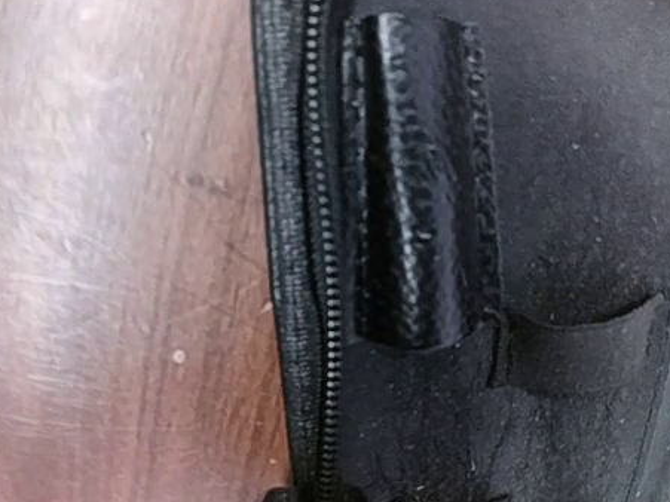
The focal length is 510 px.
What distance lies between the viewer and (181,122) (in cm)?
8.2

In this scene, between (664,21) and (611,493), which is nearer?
(664,21)

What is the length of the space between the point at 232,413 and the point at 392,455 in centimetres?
3.4

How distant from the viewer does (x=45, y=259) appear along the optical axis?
8.3 cm

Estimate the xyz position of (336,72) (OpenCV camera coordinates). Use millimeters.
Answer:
(0, -29, 78)

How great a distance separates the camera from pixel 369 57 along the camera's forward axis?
0.075 meters

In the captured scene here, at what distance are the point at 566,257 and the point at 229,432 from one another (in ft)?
0.251

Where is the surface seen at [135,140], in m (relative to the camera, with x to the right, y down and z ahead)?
(-0.034, -0.019, 0.081)

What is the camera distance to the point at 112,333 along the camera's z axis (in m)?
0.088

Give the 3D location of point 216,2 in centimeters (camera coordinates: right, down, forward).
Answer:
(-2.0, -4.3, 7.8)

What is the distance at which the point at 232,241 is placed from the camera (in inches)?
3.46

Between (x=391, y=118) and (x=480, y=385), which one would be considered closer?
(x=391, y=118)

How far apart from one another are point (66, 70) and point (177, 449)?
7.7 centimetres

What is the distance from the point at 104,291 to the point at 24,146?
31mm

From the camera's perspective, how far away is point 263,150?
0.083 metres

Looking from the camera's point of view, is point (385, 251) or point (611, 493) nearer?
point (385, 251)

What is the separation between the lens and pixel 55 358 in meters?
0.087

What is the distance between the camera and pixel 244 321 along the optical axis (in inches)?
3.61

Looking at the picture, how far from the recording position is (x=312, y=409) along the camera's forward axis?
0.091 m

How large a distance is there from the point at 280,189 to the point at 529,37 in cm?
5.5

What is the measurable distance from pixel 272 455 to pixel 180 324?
0.035 metres
